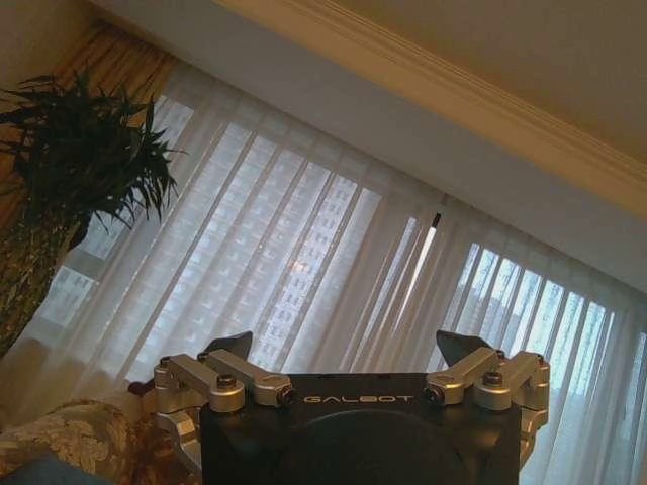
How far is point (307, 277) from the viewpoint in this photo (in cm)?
239.9

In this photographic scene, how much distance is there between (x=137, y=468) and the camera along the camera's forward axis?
1305 mm

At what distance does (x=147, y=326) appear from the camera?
2.205 metres

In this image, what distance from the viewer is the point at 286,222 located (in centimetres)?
243.8

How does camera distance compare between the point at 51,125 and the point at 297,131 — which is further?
the point at 297,131

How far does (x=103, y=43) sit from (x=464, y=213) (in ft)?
8.015

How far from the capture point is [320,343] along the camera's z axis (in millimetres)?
2341

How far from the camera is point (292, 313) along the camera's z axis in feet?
7.697

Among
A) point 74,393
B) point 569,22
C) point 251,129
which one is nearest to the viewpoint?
point 569,22

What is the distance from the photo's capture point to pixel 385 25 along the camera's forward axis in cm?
170.4

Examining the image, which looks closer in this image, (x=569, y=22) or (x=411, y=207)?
(x=569, y=22)

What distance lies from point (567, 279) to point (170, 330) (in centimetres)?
256.3

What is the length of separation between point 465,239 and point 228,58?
1.805m

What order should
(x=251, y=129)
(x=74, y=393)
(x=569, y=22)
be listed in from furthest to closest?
(x=251, y=129) > (x=74, y=393) > (x=569, y=22)

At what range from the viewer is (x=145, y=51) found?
2314 mm

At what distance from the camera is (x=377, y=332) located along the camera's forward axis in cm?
241.0

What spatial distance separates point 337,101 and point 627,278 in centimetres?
200.0

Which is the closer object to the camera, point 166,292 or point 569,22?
point 569,22

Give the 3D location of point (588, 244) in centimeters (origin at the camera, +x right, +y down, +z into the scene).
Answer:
(146.5, -1.5, 217.4)

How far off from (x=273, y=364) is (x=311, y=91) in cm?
149.9

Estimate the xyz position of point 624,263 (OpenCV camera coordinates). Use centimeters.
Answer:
(168.1, 9.3, 219.6)

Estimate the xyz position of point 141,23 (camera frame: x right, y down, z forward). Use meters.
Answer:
(-0.972, -1.185, 2.087)

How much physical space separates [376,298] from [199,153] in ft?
4.628
